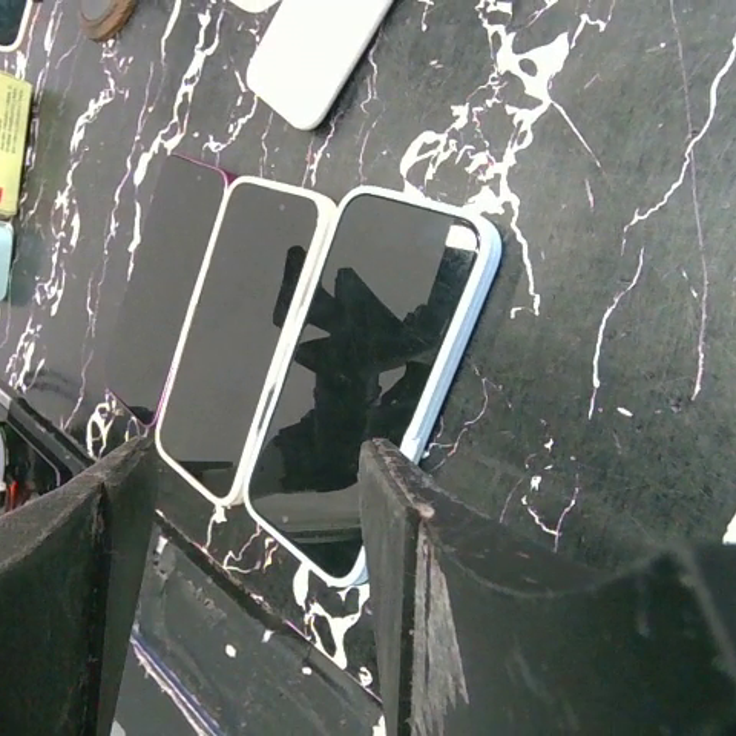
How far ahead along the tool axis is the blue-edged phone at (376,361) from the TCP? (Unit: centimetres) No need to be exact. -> 9
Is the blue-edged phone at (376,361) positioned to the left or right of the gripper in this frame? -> right
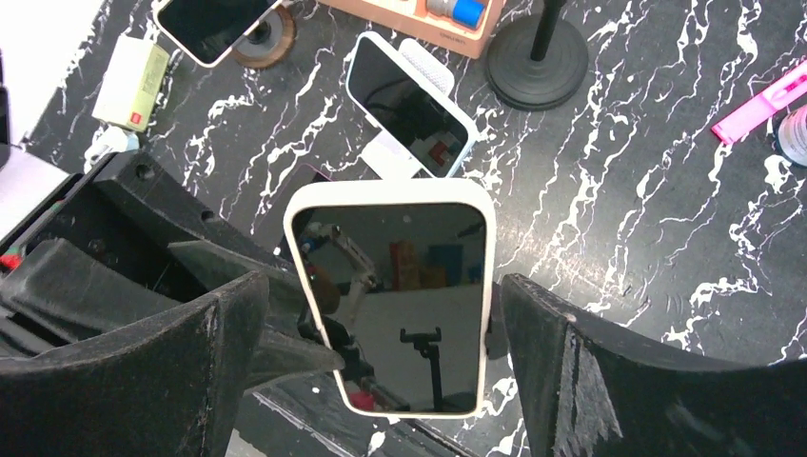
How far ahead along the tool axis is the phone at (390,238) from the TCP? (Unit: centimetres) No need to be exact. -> 1
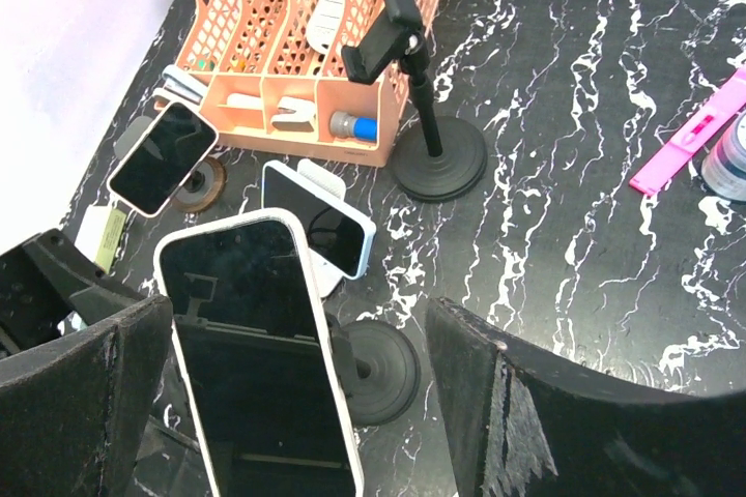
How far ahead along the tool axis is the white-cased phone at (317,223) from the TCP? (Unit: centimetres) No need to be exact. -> 24
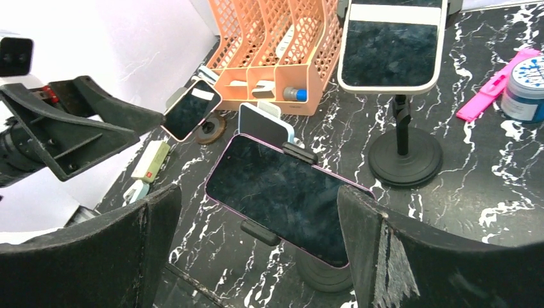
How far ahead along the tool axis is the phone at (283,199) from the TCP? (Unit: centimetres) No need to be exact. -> 5
